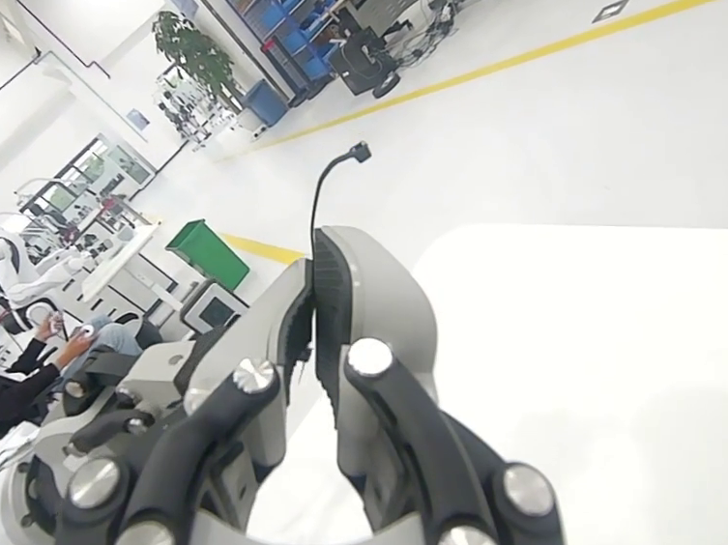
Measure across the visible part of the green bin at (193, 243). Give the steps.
Real size ≈ 49.0 cm
Opposite edges: (178, 230), (244, 278)
Size in the image = √((244 − 178)² + (278 − 230)²) = 82 px
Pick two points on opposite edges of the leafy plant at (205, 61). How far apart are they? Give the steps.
Real size ≈ 130.7 cm
Opposite edges: (155, 20), (239, 90)
Size in the image = √((239 − 155)² + (90 − 20)²) = 109 px
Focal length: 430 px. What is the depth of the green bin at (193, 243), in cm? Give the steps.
Distance = focal length × real size ÷ size in the image = 430 × 49.0 ÷ 82 = 257.0 cm
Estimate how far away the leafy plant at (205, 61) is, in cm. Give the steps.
Distance = focal length × real size ÷ size in the image = 430 × 130.7 ÷ 109 = 515.6 cm
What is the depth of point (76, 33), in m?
6.00
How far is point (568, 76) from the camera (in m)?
1.84
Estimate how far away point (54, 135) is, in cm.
591.6
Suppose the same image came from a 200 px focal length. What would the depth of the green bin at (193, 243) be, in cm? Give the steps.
Distance = focal length × real size ÷ size in the image = 200 × 49.0 ÷ 82 = 119.5 cm
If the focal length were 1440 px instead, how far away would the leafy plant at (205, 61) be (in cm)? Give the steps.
Distance = focal length × real size ÷ size in the image = 1440 × 130.7 ÷ 109 = 1726.7 cm
